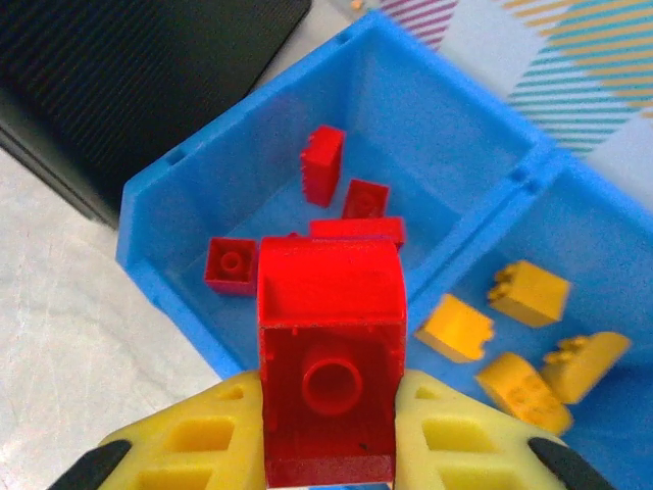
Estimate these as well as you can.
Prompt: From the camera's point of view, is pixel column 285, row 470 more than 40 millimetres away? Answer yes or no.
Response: Yes

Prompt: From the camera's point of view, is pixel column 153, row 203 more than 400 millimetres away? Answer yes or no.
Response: No

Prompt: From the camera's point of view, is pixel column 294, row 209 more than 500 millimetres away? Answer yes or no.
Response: No

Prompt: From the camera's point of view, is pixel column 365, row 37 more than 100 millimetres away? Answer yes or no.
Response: Yes

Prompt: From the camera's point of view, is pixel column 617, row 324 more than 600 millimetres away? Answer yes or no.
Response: No

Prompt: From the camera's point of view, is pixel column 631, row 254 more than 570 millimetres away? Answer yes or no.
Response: No

